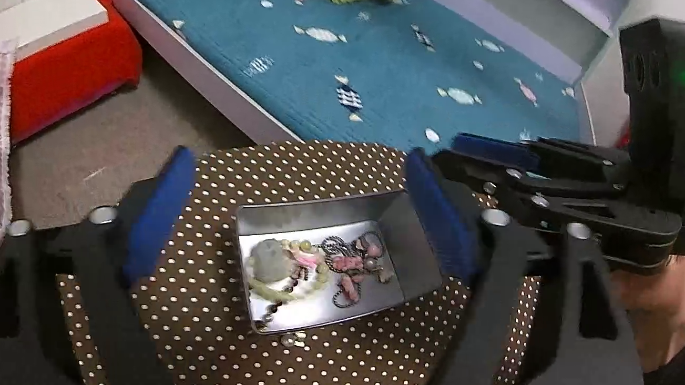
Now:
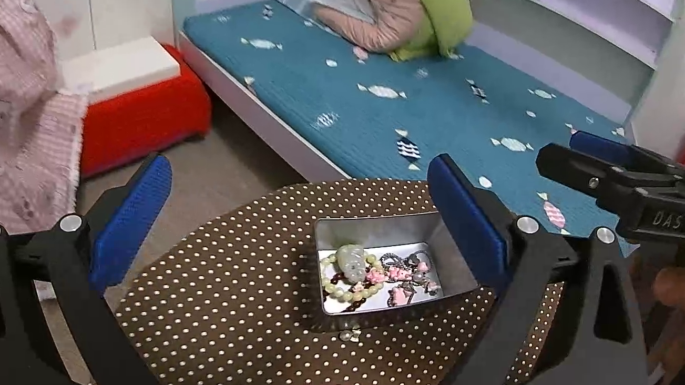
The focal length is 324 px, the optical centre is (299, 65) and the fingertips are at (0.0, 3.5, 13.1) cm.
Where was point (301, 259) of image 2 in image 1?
[227, 247]
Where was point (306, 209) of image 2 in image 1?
[231, 182]
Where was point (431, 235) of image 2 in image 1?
[383, 212]
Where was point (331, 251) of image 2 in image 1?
[258, 239]
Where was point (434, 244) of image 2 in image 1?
[386, 223]
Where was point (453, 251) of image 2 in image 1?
[413, 235]
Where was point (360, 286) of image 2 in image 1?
[299, 281]
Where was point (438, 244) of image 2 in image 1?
[391, 222]
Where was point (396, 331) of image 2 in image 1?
[346, 330]
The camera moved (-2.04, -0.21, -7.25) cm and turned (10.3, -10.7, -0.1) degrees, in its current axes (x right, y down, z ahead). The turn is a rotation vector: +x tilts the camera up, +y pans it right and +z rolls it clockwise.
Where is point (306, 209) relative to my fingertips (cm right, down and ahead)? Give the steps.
In image 1: (231, 182)
Lens distortion: too large to triangulate
Depth by eye: about 34.5 cm
Right of the camera: about 0.8 cm
Down from the camera: about 16.5 cm
Offset = (right, down, depth) - fingertips = (0.8, 16.5, 34.5) - (0.0, 3.5, 13.1) = (0.8, 13.0, 21.4) cm
Between the fingers? no
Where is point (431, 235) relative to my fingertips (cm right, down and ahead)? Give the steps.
In image 1: (383, 212)
Lens distortion: too large to triangulate
Depth by eye: about 29.3 cm
Right of the camera: about 14.2 cm
Down from the camera: about 18.4 cm
Offset = (right, down, depth) - fingertips = (14.2, 18.4, 29.3) - (0.0, 3.5, 13.1) = (14.2, 14.9, 16.2) cm
Between the fingers? no
